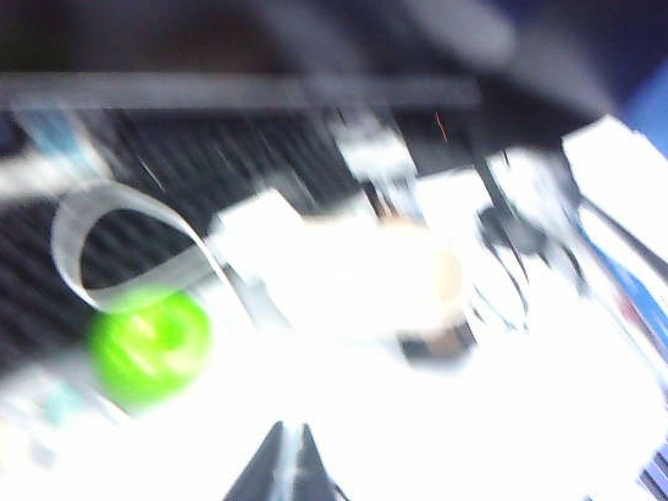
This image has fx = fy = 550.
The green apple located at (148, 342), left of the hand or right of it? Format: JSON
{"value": "left"}
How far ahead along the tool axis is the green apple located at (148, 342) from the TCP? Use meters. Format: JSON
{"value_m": 0.217}
